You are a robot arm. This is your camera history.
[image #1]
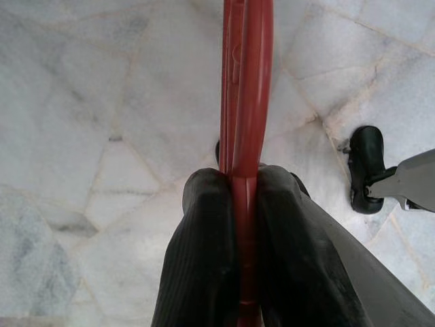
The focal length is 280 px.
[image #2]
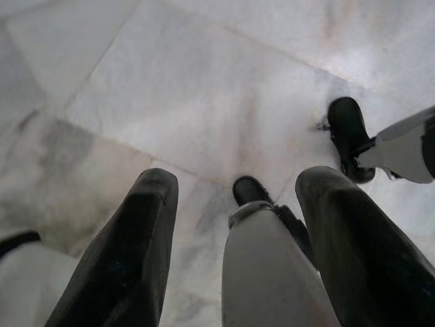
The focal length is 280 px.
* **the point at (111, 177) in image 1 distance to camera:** 25.5 in
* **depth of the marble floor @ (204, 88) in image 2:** 24.3 in
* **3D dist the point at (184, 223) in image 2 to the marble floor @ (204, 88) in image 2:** 12.3 in
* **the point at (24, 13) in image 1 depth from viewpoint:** 24.0 in
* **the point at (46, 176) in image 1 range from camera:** 25.8 in
